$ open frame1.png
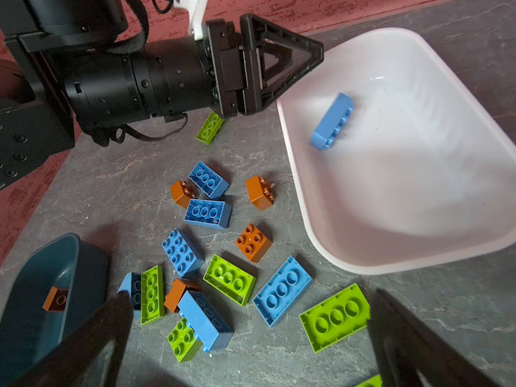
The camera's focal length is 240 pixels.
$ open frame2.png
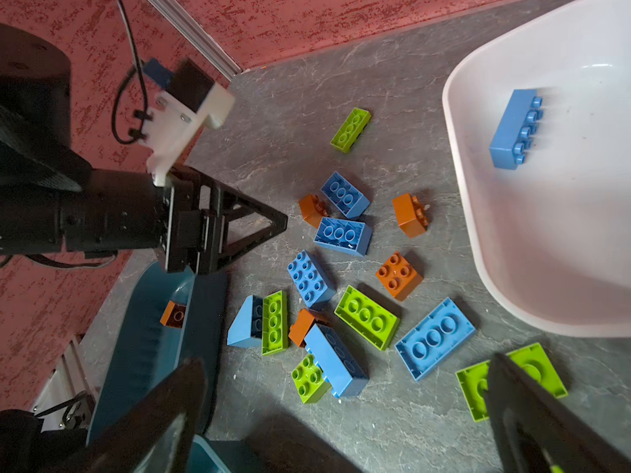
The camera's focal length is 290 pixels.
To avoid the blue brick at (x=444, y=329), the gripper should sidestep left.
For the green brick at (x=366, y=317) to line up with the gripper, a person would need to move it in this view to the left.
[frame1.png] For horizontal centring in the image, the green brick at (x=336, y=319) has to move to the left.
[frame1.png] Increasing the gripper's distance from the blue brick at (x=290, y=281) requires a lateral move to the left.
